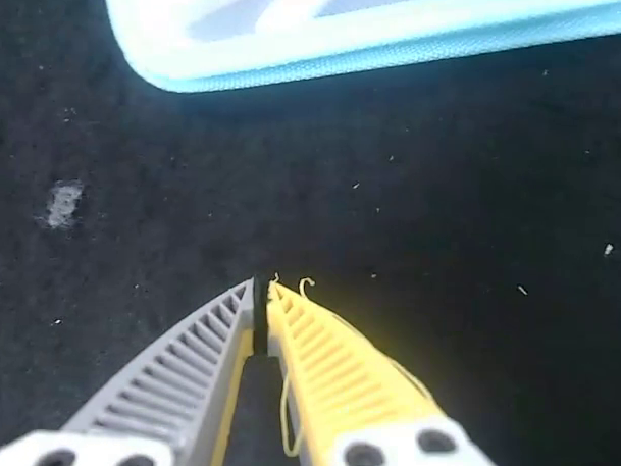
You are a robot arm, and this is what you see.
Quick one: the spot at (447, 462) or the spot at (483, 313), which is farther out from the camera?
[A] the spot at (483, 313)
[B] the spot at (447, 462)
[A] the spot at (483, 313)
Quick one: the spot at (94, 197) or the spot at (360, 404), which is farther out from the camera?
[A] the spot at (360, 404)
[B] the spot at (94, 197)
[B] the spot at (94, 197)
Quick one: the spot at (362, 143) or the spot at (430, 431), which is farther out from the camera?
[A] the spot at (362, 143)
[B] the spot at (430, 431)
[A] the spot at (362, 143)
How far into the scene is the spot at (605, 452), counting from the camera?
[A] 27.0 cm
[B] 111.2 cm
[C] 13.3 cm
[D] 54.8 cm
[C] 13.3 cm
